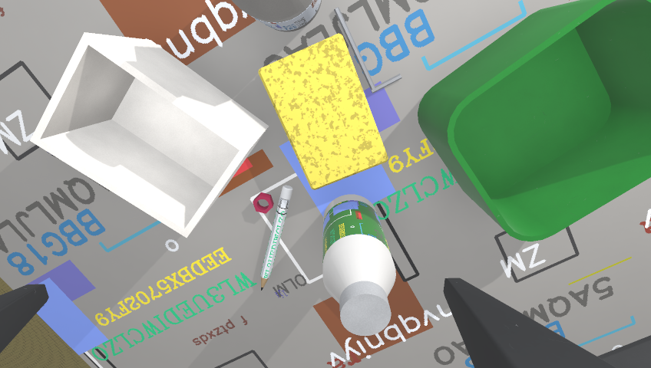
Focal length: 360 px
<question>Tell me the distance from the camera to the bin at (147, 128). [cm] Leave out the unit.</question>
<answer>30.8</answer>
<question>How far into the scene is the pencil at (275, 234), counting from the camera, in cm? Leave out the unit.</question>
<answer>33.4</answer>
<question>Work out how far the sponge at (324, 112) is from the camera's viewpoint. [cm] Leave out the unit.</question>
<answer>28.2</answer>
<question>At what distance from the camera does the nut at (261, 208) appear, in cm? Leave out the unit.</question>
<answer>33.0</answer>
